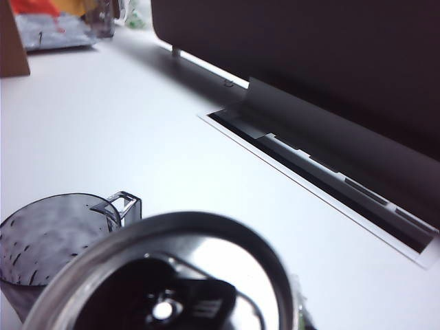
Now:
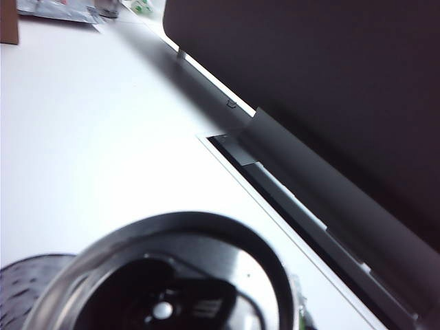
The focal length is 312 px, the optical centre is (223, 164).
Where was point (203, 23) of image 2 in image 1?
[186, 15]
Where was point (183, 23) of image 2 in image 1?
[170, 22]
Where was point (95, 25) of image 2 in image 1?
[93, 45]
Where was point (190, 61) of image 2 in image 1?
[185, 57]
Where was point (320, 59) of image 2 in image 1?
[294, 13]
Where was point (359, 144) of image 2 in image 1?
[349, 83]
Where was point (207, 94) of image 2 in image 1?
[205, 80]
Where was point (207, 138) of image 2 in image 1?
[208, 115]
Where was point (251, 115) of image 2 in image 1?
[246, 87]
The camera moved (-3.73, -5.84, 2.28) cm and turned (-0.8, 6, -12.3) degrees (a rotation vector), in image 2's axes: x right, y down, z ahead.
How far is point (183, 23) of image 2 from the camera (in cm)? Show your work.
In image 1: (170, 22)
Lens distortion: small
Without the rotation = (170, 22) rotated by (0.8, -6, 12.3) degrees = (169, 2)
Parallax in y = 2 − 23 = -21 px
Pixels from centre = 2 − 164 = -162 px
Depth = (focal length × move down − pixels from centre × move ahead) ÷ parallax = (312 × (-5.84) − (-162) × 2.28) ÷ (-21) = (-1822.08 − (-369.36)) ÷ (-21) = -1452.72 ÷ (-21) = 69.2 cm
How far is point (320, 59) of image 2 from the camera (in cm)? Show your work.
In image 1: (294, 13)
Lens distortion: small
Without the rotation = (294, 13) rotated by (0.8, -6, 12.3) degrees = (291, 26)
Parallax in y = 26 − 59 = -33 px
Pixels from centre = 26 − 164 = -138 px
Depth = (focal length × move down − pixels from centre × move ahead) ÷ parallax = (312 × (-5.84) − (-138) × 2.28) ÷ (-33) = (-1822.08 − (-314.64)) ÷ (-33) = -1507.44 ÷ (-33) = 45.7 cm
